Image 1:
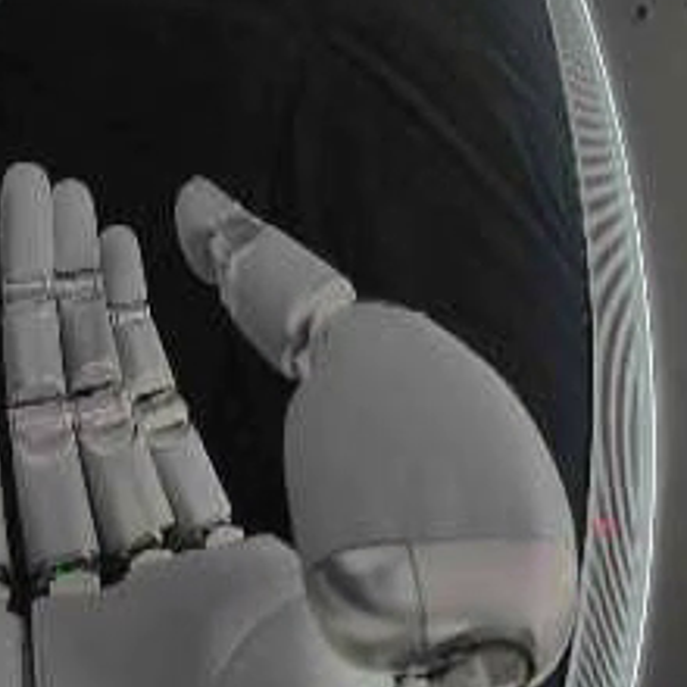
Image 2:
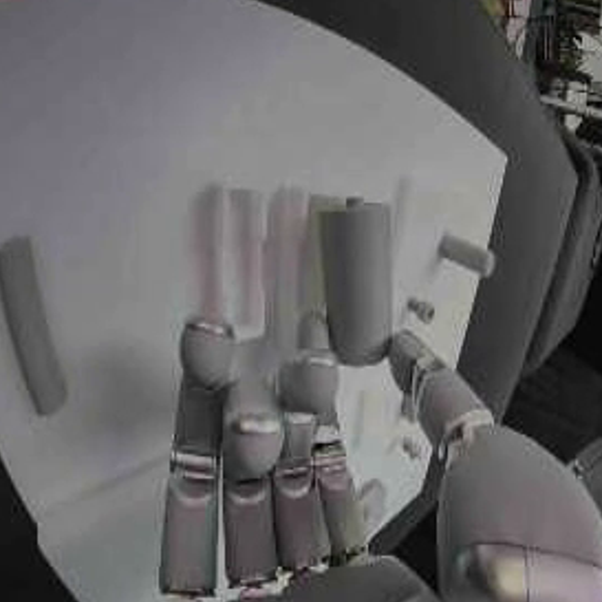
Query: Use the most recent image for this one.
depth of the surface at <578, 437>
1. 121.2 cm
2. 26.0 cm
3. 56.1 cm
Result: 1. 121.2 cm
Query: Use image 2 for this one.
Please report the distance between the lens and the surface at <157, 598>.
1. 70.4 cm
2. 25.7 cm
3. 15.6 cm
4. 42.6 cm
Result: 3. 15.6 cm
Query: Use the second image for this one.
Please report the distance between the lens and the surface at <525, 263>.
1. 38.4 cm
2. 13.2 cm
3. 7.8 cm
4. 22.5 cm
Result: 1. 38.4 cm
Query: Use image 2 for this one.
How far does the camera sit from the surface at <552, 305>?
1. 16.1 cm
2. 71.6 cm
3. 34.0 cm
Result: 2. 71.6 cm
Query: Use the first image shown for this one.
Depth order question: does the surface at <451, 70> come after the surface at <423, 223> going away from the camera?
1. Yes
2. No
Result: 1. Yes
